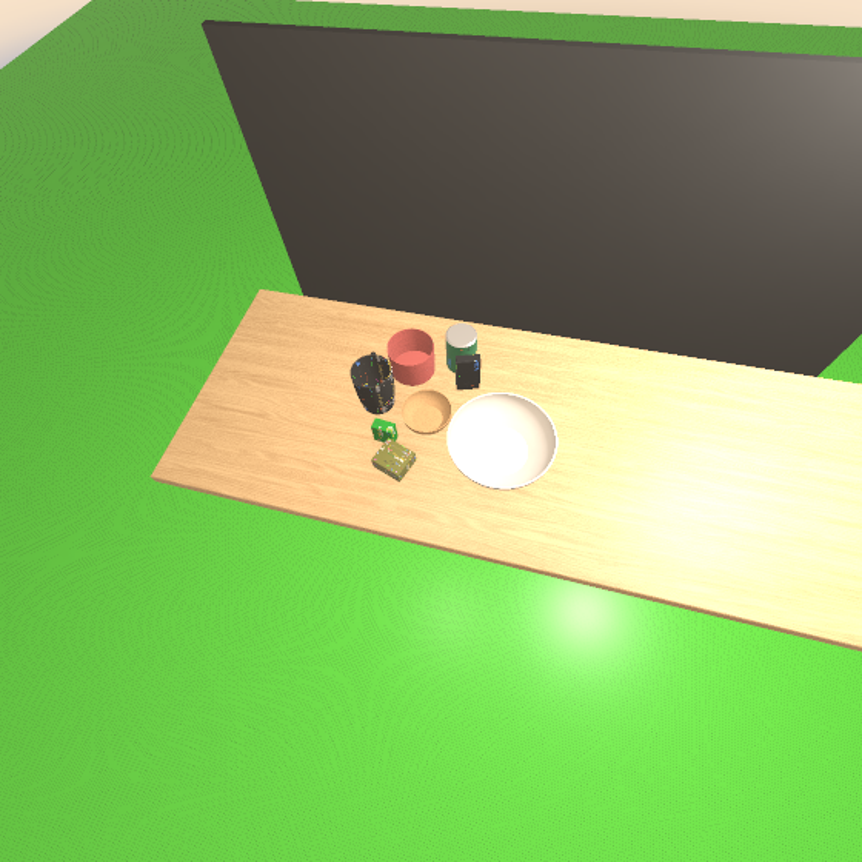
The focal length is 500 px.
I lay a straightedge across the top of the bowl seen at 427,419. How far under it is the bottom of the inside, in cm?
3.6 cm

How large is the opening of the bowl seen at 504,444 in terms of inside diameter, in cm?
22.6 cm

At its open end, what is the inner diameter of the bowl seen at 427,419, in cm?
11.3 cm

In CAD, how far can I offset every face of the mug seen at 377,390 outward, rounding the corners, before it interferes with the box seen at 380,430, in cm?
3.8 cm

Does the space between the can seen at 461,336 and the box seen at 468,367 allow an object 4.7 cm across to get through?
no

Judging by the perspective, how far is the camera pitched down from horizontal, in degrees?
60 degrees

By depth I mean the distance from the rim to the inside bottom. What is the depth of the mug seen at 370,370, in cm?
11.9 cm

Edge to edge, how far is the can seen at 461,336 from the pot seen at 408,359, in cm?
2.8 cm

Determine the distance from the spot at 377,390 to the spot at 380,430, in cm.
8.8 cm

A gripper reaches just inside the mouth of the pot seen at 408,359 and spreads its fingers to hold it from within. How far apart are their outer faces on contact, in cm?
11.0 cm

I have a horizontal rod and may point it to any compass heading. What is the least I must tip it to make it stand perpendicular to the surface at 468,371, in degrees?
0 degrees

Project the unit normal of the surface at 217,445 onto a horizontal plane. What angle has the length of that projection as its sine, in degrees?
0 degrees

